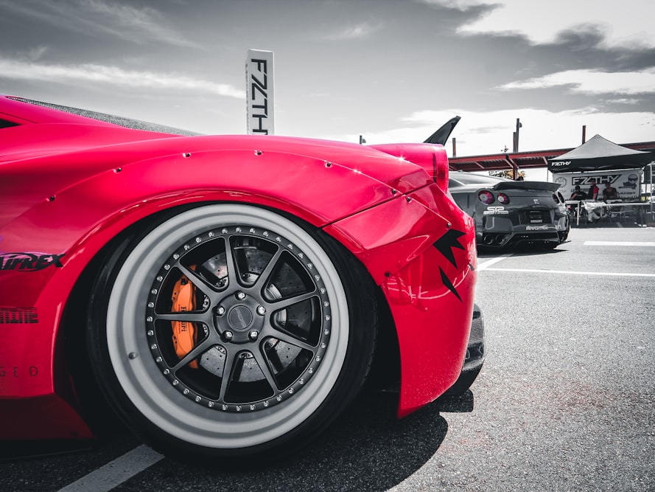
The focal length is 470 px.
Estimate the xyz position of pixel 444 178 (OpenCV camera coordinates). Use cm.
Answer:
(42, -24, 170)

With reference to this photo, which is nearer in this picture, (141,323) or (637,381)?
(141,323)

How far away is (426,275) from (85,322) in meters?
0.99

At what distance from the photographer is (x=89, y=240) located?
1299mm

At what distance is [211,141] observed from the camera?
4.71ft

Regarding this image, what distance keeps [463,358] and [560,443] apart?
383mm

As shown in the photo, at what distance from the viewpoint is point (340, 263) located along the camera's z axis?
1.36 m

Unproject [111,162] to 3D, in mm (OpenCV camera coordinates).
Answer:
(-623, -240, 1369)

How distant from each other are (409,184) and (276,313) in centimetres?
58

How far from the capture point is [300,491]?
125cm

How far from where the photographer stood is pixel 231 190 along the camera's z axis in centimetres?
134

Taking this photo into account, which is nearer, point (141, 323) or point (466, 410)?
point (141, 323)

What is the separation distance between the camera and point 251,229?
1.43 m

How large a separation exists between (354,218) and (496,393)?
102cm

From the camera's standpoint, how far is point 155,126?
6.80 ft

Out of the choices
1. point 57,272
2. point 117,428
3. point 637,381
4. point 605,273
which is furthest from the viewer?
point 605,273

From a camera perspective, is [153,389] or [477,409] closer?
[153,389]

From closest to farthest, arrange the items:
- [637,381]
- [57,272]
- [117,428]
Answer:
[57,272], [117,428], [637,381]

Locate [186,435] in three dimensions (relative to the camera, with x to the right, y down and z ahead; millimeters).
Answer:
(-405, 545, 1365)

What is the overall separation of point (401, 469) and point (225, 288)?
74 centimetres

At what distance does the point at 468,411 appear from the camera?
1707 mm

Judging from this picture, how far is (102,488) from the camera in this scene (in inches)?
50.2

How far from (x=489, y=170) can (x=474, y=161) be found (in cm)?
421
